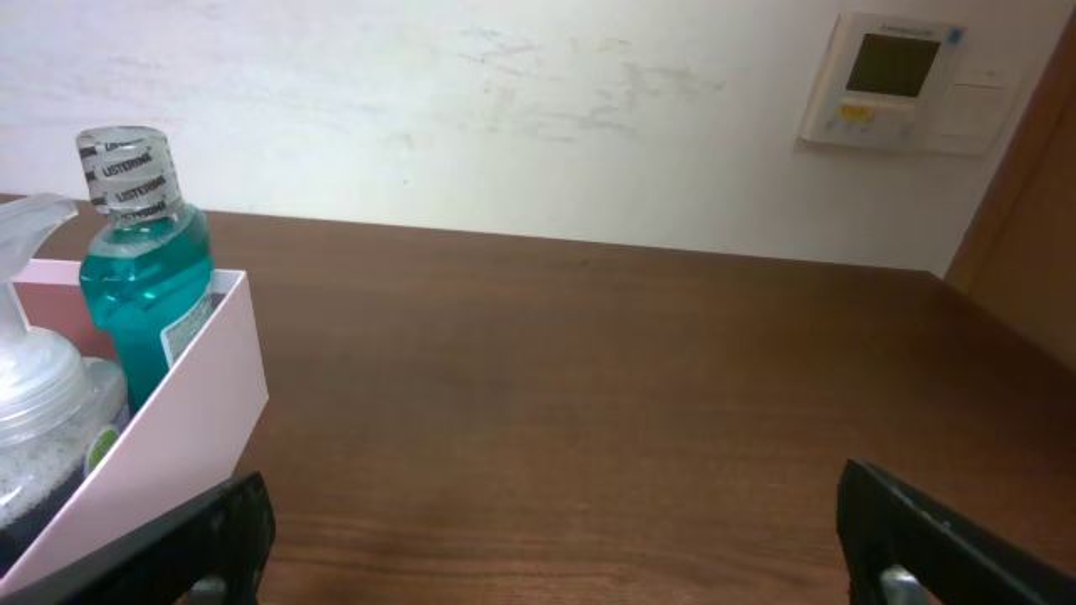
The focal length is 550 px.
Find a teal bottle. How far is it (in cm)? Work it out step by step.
Pixel: (150, 268)
Edge pixels: (79, 272), (212, 269)
Apparent size = sqrt((212 - 79)**2 + (272 - 269)**2) = 133 px
Actual size ~ 5.8 cm
Distance = focal length * actual size / apparent size = 550 * 5.8 / 133 = 24.0 cm
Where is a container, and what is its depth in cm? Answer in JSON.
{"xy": [187, 400], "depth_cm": 24.2}
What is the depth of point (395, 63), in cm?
53.0
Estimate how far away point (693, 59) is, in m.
0.53
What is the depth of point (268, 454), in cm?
31.3
